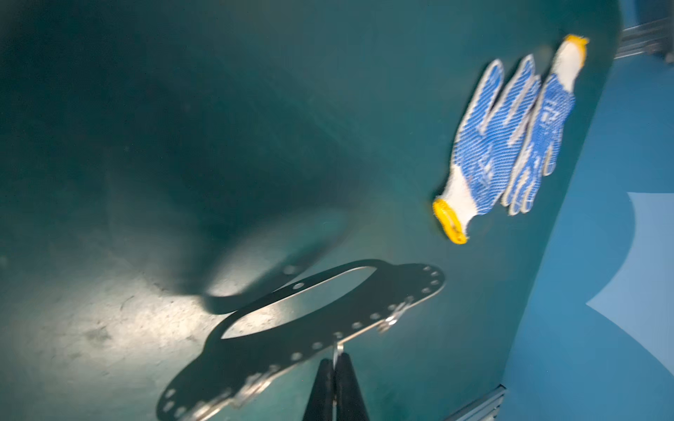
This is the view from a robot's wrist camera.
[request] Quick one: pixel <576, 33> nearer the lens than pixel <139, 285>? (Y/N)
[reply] N
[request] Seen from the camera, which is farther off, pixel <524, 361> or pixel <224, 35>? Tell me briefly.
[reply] Pixel <524, 361> sits farther back.
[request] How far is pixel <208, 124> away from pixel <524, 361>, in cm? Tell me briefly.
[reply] 72.1 centimetres or so.
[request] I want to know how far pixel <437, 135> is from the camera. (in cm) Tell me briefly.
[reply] The camera is 22.7 centimetres from pixel <437, 135>.
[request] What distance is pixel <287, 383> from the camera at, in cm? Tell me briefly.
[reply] Estimated at 20.5 centimetres.
